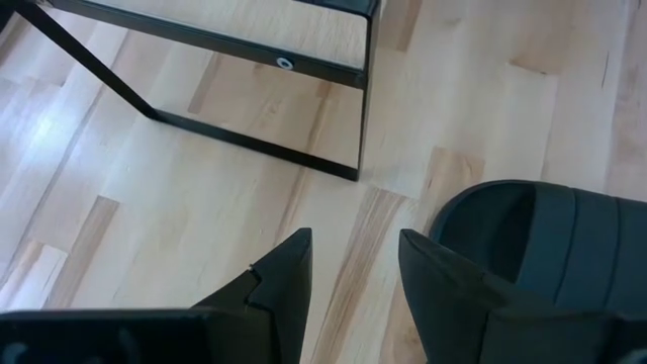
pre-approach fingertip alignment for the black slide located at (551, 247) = right by 13 centimeters, down by 5 centimeters
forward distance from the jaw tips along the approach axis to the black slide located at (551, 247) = 8 centimeters
